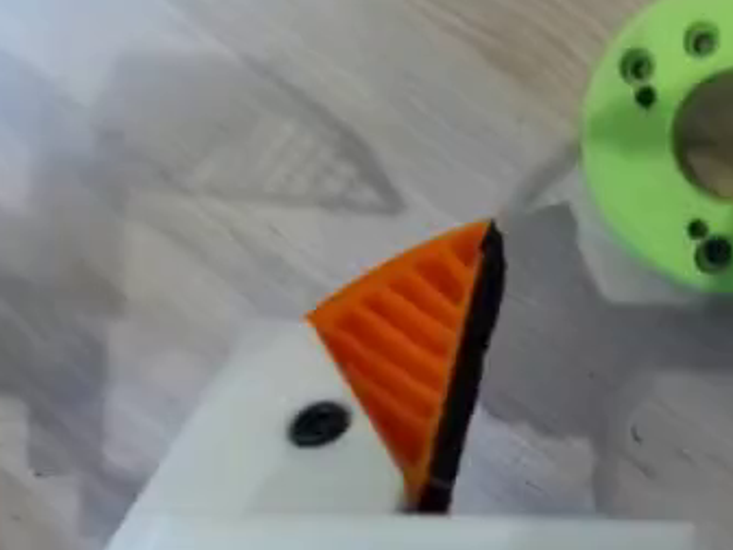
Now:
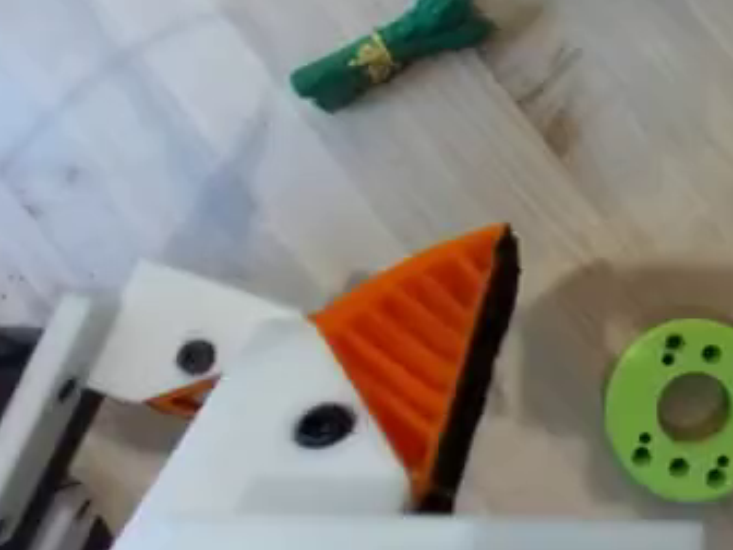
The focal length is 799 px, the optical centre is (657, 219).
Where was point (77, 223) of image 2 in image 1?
out of view
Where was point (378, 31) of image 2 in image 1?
out of view
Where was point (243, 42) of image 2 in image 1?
out of view
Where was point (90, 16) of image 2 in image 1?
out of view
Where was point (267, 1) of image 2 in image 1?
out of view
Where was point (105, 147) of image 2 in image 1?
out of view
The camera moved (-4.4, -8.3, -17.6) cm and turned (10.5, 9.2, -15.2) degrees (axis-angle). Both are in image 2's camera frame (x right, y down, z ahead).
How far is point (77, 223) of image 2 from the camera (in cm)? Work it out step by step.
Match in image 1: out of view, so can't triangulate
Estimated depth ≈ 40.6 cm
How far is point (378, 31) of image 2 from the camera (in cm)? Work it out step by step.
Match in image 1: out of view, so can't triangulate
Estimated depth ≈ 40.2 cm
